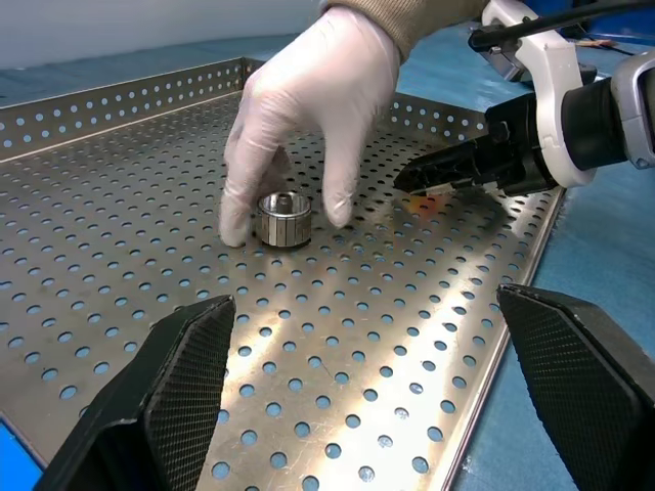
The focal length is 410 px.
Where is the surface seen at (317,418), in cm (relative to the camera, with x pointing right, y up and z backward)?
(-0.5, -6.7, -16.1)

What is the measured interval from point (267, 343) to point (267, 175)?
116 mm

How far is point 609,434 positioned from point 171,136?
0.386m

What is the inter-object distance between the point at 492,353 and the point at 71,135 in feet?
1.253

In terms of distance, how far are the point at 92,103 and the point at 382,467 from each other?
38.5 centimetres

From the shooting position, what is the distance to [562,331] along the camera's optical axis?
7.7 cm

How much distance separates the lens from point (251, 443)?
15.2 cm

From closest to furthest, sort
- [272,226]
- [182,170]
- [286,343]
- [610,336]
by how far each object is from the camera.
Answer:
[610,336] → [286,343] → [272,226] → [182,170]

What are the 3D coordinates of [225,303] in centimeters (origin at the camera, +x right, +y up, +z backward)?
(-2.6, -1.3, -9.9)

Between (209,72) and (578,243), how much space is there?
0.411m

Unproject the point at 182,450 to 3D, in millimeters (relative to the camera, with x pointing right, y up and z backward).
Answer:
(-26, -35, -70)

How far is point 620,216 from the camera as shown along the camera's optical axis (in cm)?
30.8

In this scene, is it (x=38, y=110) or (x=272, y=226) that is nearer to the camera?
(x=272, y=226)

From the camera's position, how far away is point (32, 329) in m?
0.190

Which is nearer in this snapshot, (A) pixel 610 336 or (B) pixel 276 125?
(A) pixel 610 336

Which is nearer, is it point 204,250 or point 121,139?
point 204,250

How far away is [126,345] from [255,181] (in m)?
0.110

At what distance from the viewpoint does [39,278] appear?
0.712 feet

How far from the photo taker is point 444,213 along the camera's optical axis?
288 millimetres

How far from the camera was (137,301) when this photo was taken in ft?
0.679

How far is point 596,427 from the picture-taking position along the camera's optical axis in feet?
0.222

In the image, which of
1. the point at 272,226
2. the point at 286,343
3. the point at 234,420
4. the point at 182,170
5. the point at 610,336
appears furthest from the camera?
the point at 182,170

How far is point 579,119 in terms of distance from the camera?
21.5cm
